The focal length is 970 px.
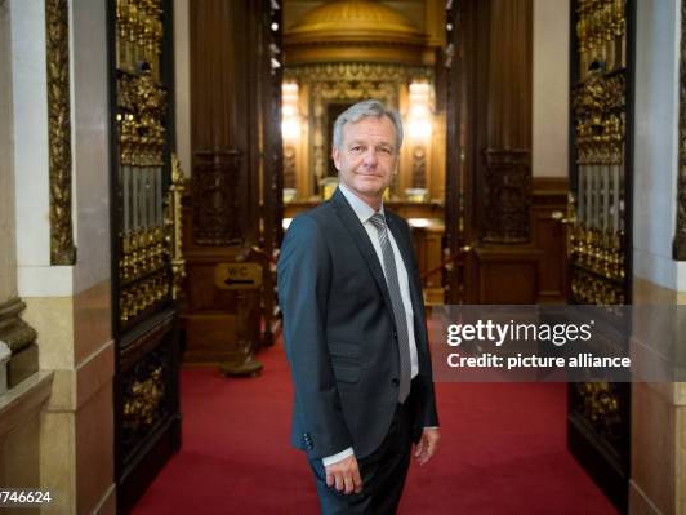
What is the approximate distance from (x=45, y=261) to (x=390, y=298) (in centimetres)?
152

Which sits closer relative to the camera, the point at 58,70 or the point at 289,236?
the point at 289,236

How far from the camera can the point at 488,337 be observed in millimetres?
7847

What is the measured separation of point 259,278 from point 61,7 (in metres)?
4.00

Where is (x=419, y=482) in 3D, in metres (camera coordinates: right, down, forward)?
(0.38, 1.10, 4.77)

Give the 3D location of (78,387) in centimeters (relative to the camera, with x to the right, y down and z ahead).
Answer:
(-96, 47, 352)

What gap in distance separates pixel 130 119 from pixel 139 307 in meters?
0.89

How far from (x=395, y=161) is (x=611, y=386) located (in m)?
2.46

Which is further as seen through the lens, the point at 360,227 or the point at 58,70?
the point at 58,70

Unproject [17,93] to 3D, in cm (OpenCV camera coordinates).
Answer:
(-113, -57, 340)

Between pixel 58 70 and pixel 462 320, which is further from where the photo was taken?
pixel 462 320

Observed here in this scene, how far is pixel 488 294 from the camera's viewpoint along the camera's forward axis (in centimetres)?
761

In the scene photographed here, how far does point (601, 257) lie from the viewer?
4.64m

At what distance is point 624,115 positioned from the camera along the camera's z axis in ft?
13.7

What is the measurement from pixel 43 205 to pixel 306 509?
1846 millimetres

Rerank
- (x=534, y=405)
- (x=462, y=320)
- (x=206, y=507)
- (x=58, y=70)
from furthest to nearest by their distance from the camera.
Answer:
(x=462, y=320), (x=534, y=405), (x=206, y=507), (x=58, y=70)

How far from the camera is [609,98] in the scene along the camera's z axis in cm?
447

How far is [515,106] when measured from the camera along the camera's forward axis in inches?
299

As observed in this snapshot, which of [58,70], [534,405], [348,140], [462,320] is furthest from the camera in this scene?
[462,320]

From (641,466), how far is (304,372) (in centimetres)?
222

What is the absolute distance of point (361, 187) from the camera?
8.16 feet

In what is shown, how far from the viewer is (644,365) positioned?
393 centimetres

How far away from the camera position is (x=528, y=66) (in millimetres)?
7619
